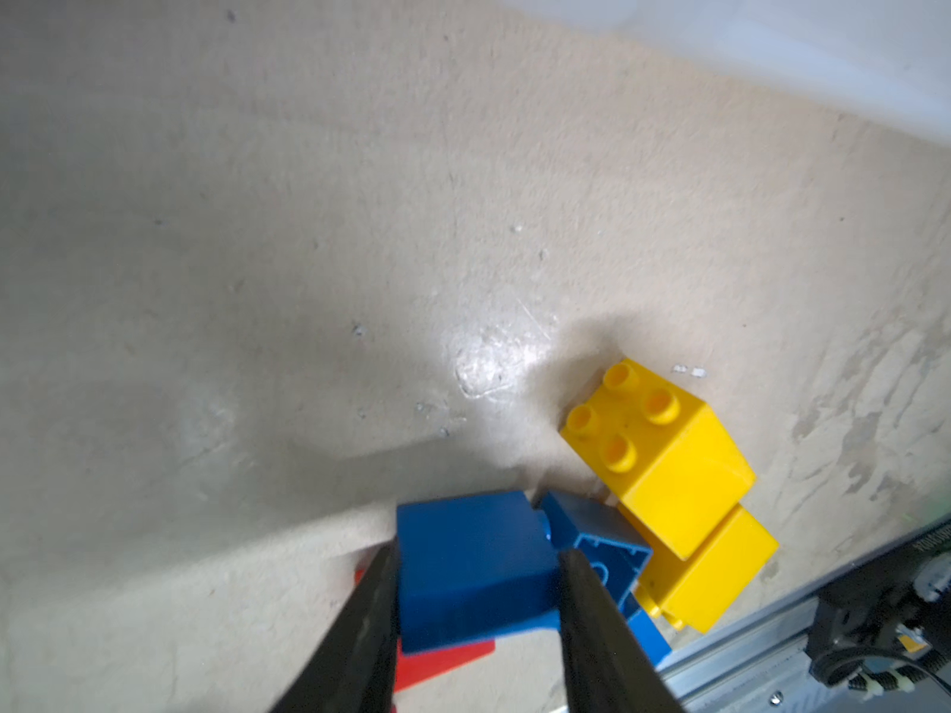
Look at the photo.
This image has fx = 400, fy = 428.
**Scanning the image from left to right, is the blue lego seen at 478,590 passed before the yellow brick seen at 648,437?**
yes

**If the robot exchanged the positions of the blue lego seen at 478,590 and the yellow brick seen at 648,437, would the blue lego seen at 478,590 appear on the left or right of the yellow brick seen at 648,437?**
right

